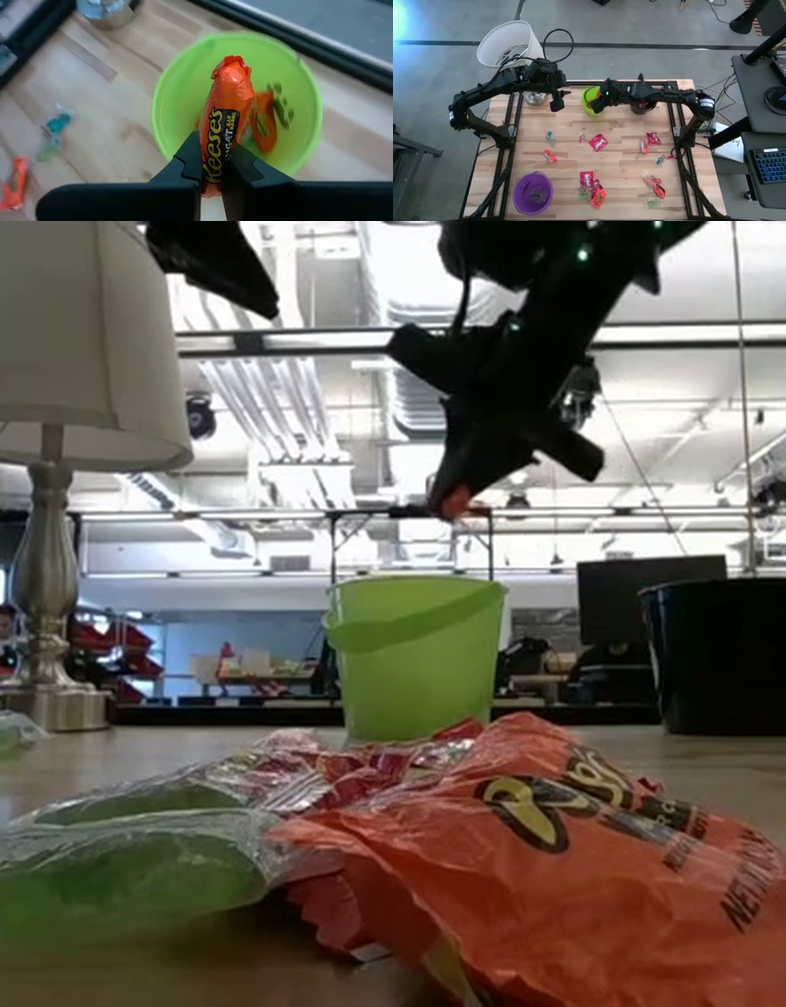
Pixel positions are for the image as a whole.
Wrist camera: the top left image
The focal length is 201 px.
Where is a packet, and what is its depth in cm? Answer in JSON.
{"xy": [224, 131], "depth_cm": 7.9}
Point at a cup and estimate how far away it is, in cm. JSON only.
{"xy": [185, 92], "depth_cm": 23.4}
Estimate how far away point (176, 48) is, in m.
0.34
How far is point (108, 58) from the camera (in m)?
0.37
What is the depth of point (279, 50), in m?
0.18
